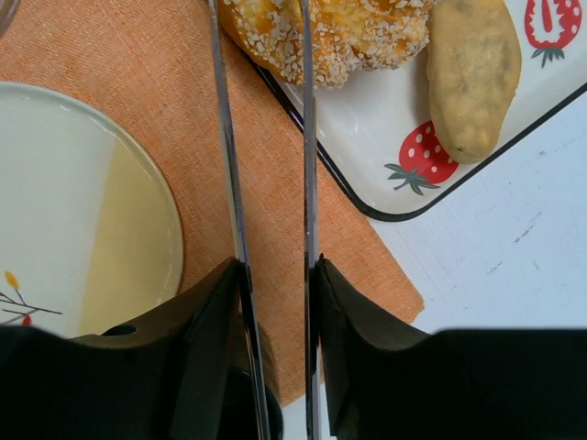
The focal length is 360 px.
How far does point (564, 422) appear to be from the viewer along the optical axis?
30mm

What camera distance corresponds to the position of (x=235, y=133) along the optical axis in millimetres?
240

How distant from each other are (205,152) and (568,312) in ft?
1.140

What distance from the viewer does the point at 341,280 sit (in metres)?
0.118

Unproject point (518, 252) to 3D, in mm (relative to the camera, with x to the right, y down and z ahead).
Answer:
(194, 23, 307)

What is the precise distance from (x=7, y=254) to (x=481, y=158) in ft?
1.078

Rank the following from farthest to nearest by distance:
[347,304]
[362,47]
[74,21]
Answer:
1. [74,21]
2. [362,47]
3. [347,304]

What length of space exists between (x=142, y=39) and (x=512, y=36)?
23.9 cm

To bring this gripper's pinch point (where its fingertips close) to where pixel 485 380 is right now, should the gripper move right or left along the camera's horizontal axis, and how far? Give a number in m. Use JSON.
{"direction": "right", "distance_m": 0.023}

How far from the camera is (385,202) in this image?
0.899 ft

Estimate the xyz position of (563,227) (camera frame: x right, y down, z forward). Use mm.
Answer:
(234, 2, 308)

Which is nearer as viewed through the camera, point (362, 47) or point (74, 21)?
point (362, 47)

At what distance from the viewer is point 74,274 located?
0.251m

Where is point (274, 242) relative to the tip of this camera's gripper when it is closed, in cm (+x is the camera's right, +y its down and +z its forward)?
(-0.8, -0.4, 11.3)

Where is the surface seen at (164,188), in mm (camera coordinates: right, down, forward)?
(-88, -25, 243)

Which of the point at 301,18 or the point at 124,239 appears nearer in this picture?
the point at 301,18

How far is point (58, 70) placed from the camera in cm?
22.9

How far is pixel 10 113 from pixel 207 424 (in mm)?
241

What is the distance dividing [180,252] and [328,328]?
0.179 m

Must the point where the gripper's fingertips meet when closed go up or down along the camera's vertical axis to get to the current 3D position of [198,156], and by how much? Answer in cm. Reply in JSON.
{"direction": "up", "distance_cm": 6.4}

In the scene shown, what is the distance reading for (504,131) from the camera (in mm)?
270

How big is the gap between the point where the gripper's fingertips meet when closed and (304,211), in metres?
0.108

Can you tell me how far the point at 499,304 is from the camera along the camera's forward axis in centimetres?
31.5

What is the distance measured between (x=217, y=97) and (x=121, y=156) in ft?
0.249

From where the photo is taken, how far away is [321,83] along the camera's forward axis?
0.595 ft

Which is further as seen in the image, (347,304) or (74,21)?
(74,21)

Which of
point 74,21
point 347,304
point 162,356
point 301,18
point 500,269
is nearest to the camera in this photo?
point 162,356
